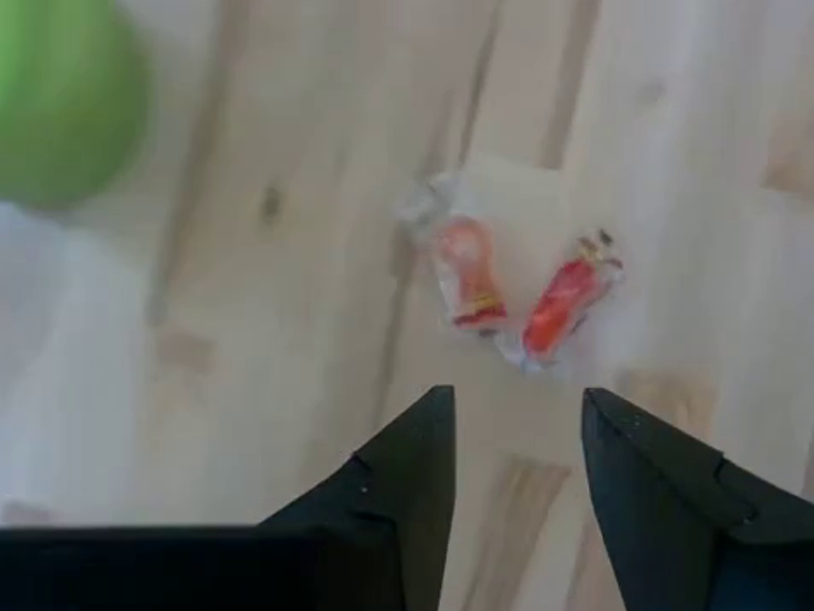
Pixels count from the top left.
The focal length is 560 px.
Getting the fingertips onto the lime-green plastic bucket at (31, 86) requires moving 16.0 cm left, 6.4 cm up and 10.6 cm forward.
